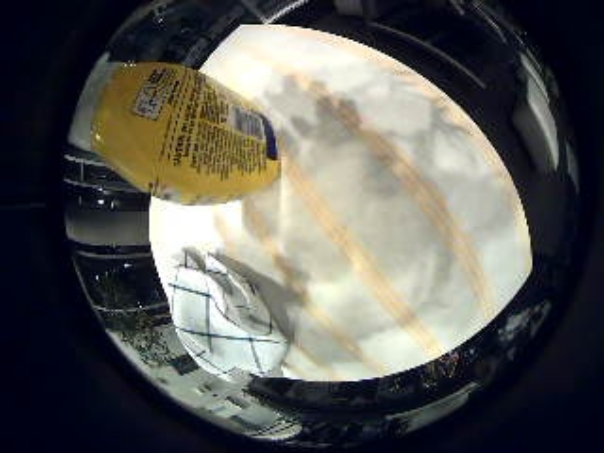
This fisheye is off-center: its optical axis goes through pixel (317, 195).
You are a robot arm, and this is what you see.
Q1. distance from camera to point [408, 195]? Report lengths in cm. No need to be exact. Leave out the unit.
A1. 9

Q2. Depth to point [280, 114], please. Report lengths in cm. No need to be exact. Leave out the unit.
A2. 13

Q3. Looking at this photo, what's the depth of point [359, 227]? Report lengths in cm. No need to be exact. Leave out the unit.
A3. 10

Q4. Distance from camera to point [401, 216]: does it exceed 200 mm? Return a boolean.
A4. False

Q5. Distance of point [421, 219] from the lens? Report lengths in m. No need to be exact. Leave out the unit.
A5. 0.08

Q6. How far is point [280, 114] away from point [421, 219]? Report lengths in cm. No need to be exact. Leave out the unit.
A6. 16

